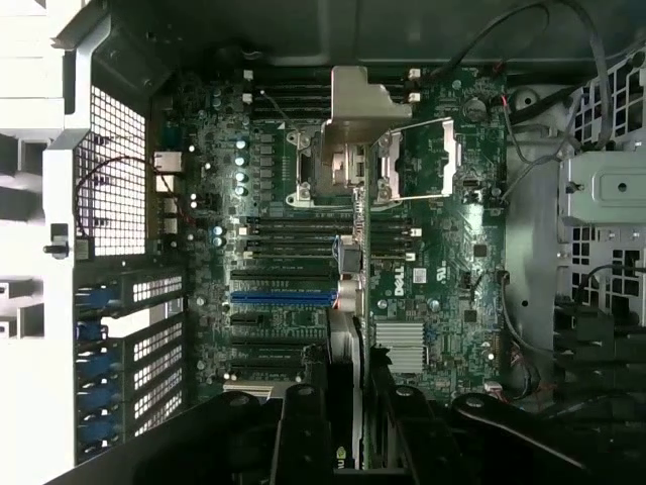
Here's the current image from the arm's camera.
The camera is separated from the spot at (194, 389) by 0.36 m.
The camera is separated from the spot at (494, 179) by 0.35 m.
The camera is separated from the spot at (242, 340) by 0.36 m.
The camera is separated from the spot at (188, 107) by 0.36 m.
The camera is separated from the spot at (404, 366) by 0.35 m.
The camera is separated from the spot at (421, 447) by 0.08 m.
